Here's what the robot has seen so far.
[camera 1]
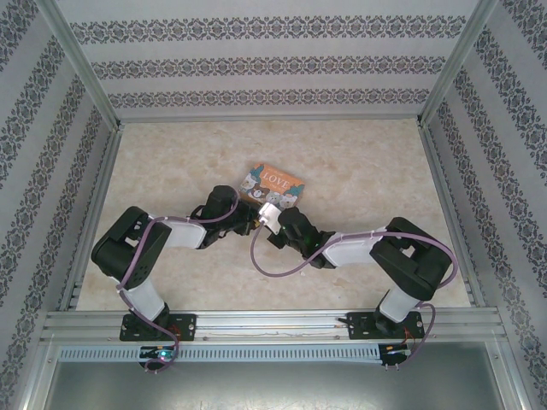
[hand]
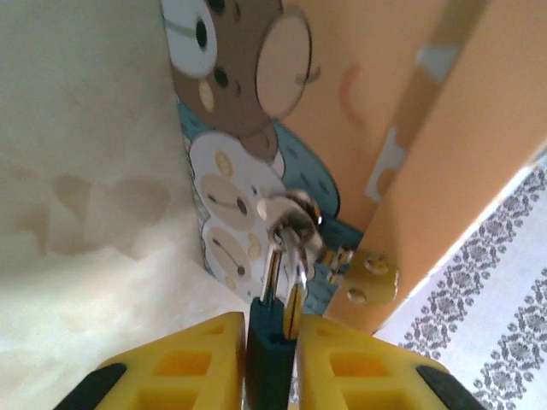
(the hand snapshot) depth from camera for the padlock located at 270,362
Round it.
3 inches.
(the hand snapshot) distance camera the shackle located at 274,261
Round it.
3 inches.
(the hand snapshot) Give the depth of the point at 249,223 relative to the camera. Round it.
4 inches.
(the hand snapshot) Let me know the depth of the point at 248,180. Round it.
4 inches.
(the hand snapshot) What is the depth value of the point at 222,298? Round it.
8 inches.
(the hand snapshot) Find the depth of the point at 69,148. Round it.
3 inches.
